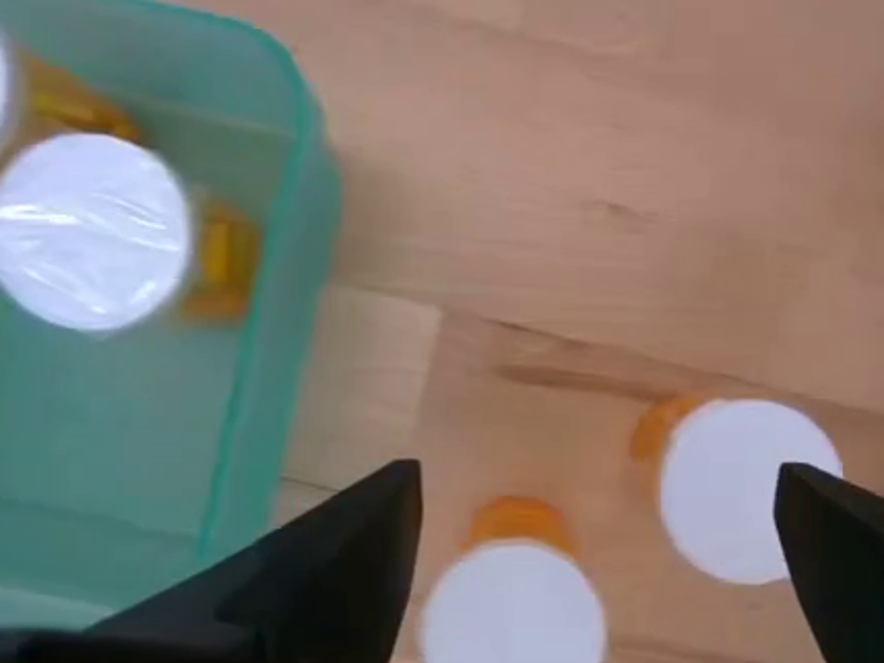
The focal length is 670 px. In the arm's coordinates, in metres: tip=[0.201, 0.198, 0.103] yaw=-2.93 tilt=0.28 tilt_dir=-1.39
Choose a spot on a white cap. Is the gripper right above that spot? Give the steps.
White cap: pixel (515, 616)
Spot straight below the gripper: (572, 395)
Gap right in the picture ≈ -0.017 m
Gap up in the picture ≈ -0.045 m
Picture right, in the arm's axes = (cos(yaw), sin(yaw)) = (cos(-2.93), sin(-2.93)) = (-0.978, -0.210)
Picture up, in the arm's axes = (-sin(yaw), cos(yaw)) = (0.210, -0.978)
Move = gap right * picture right + gap up * picture up = -0.017 * (-0.978, -0.210) + (-0.045) * (0.210, -0.978) = (0.007, 0.048) m
New position = tip + move = (0.201, 0.198) + (0.007, 0.048) = (0.208, 0.246) m
Distance to move = sqrt(0.007^2 + 0.048^2) = 0.049 m
Lined up (within 0.02 m)? 0.049 >= 0.02, so no
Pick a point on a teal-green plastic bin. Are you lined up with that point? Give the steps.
Teal-green plastic bin: pixel (83, 451)
Spot straight below the gripper: (572, 395)
Gap right in the picture ≈ -0.162 m
Gap up in the picture ≈ -0.018 m
Picture right, in the arm's axes = (cos(yaw), sin(yaw)) = (cos(-2.93), sin(-2.93)) = (-0.978, -0.210)
Picture up, in the arm's axes = (-sin(yaw), cos(yaw)) = (0.210, -0.978)
Move = gap right * picture right + gap up * picture up = -0.162 * (-0.978, -0.210) + (-0.018) * (0.210, -0.978) = (0.155, 0.052) m
New position = tip + move = (0.201, 0.198) + (0.155, 0.052) = (0.356, 0.250) m
Distance to move = sqrt(0.155^2 + 0.052^2) = 0.163 m
Lined up (within 0.02 m)? 0.163 >= 0.02, so no
